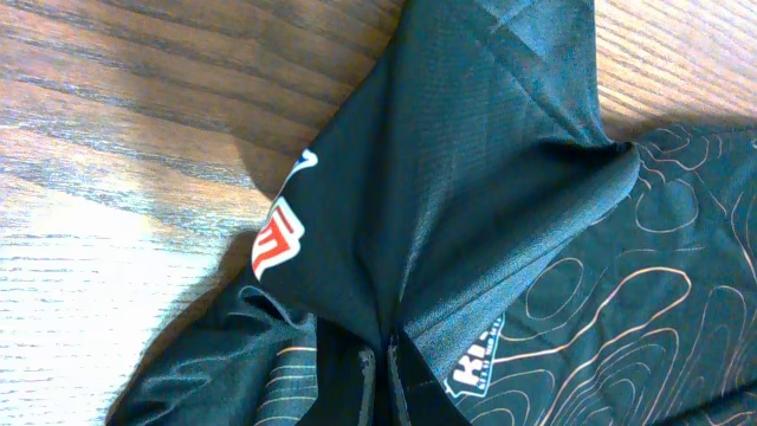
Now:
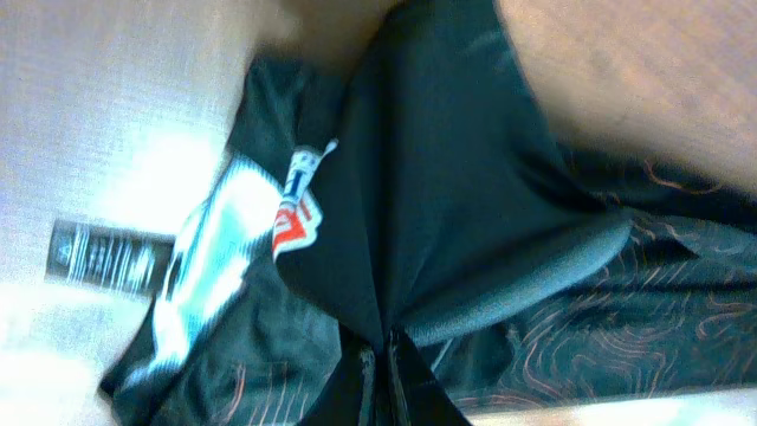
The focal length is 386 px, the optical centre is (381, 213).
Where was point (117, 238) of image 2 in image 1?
out of view
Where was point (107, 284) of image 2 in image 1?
out of view
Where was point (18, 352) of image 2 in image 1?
out of view
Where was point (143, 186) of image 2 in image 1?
out of view
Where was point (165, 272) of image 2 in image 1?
out of view
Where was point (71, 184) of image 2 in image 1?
out of view
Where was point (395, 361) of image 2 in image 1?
on the gripper
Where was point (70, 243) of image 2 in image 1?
out of view
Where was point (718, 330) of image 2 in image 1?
out of view
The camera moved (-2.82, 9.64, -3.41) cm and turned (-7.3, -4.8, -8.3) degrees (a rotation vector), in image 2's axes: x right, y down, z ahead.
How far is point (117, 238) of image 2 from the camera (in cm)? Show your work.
Same point in image 1: out of view, so can't triangulate
Depth ≈ 19.3 cm
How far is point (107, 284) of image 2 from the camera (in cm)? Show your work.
Same point in image 1: out of view, so can't triangulate
Depth ≈ 20.0 cm
